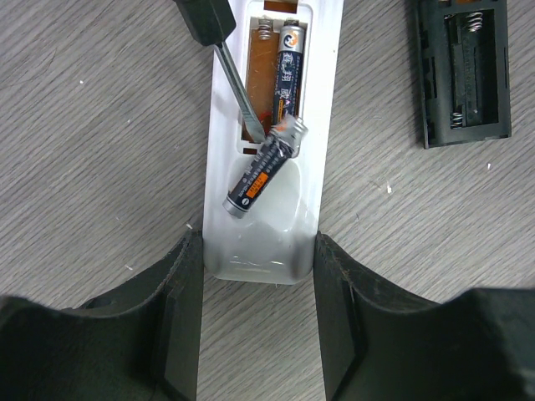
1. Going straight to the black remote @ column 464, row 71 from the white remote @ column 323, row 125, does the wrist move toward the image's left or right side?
right
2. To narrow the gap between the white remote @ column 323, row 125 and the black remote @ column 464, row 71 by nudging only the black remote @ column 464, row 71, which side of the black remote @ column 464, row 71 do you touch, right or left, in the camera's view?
right
